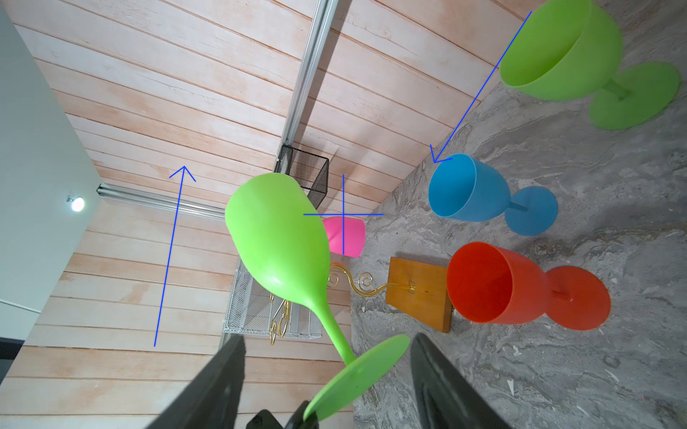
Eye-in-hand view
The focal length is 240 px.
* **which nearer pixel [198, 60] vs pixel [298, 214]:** pixel [298, 214]
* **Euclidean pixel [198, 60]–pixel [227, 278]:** 65.3 centimetres
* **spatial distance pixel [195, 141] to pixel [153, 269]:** 44.8 centimetres
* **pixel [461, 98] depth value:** 54.0 centimetres
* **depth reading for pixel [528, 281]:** 24.0 centimetres
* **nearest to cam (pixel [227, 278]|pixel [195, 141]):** pixel [195, 141]
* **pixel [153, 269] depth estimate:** 81.5 centimetres
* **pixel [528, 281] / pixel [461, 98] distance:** 44.0 centimetres
